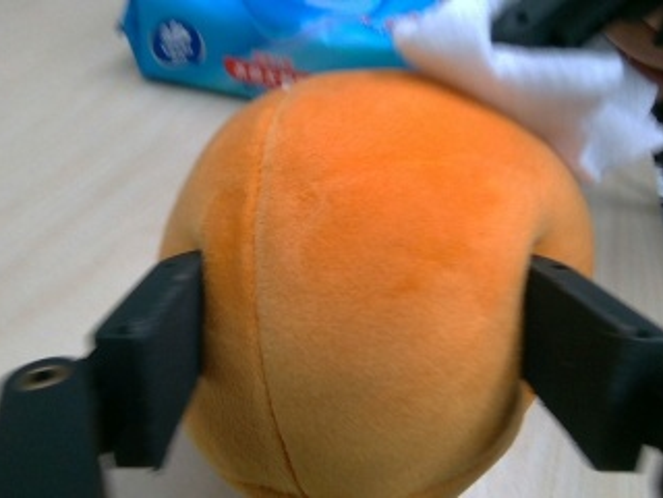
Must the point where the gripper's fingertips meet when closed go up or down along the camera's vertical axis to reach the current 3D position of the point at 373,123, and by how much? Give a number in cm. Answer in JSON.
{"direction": "up", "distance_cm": 3.1}

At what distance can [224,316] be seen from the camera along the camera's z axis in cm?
8.1

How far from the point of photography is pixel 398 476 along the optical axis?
76 millimetres

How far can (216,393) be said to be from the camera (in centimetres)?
8.2

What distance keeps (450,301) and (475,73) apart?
2.37 inches

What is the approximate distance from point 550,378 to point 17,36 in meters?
0.404

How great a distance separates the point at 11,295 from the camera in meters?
0.181

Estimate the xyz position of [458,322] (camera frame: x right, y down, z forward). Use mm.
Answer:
(22, 13, 77)

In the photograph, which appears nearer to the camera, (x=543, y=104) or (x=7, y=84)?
(x=543, y=104)

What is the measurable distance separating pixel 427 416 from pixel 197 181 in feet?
0.207

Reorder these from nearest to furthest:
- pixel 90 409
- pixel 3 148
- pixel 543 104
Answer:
pixel 90 409 → pixel 543 104 → pixel 3 148

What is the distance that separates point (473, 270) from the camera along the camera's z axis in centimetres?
8.0

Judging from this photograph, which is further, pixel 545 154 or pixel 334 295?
pixel 545 154

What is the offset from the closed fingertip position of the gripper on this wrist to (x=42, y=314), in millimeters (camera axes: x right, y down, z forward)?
(-123, 19, 63)

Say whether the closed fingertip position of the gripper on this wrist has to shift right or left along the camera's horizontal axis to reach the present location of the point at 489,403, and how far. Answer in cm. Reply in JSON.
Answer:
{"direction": "right", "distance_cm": 2.2}

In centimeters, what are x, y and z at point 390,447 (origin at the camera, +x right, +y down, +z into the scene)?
(1.0, 3.3, 7.4)

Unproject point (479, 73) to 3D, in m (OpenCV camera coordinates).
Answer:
(0.035, -0.041, 0.107)

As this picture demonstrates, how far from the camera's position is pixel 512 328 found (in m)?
0.084

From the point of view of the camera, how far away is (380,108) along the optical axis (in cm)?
9.4

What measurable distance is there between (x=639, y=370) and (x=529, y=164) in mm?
57

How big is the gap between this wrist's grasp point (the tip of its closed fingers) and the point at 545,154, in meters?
0.058

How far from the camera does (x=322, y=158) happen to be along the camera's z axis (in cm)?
8.2

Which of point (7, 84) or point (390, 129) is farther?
point (7, 84)

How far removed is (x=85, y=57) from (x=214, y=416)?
323 mm

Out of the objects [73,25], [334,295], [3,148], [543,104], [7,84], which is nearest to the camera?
[334,295]

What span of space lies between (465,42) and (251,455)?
0.321 feet

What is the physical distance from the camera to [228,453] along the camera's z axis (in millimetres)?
83
